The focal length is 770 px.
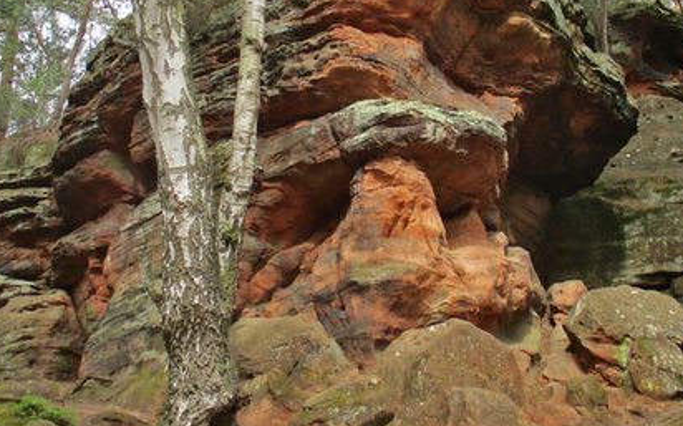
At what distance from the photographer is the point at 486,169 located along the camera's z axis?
11.1m

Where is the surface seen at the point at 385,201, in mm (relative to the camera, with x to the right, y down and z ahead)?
(590, -157, 10284)

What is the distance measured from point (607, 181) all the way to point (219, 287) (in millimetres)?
11504

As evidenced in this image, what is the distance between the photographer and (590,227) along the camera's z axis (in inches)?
597

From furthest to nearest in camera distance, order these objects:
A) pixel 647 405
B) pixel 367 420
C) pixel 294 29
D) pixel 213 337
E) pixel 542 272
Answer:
pixel 542 272
pixel 294 29
pixel 647 405
pixel 367 420
pixel 213 337

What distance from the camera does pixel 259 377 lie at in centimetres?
896

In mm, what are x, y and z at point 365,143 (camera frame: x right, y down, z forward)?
(334, -961, 10583)

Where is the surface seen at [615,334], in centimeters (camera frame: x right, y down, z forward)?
(376, 166, 1050)

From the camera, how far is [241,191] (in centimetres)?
756

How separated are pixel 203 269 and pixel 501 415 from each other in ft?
11.8

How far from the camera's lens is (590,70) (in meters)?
14.2

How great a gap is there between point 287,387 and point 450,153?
12.9ft

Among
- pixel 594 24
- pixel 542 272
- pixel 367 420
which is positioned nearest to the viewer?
pixel 367 420

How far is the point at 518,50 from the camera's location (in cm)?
1302

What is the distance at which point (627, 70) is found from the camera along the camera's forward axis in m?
18.9

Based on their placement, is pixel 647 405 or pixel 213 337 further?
pixel 647 405

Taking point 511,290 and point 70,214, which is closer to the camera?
point 511,290

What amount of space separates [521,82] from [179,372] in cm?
914

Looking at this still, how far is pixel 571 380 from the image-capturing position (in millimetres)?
10145

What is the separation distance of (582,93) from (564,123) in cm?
67

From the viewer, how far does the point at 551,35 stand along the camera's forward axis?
13.0 metres

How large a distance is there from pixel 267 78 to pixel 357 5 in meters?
1.85

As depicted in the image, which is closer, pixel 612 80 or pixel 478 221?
pixel 478 221
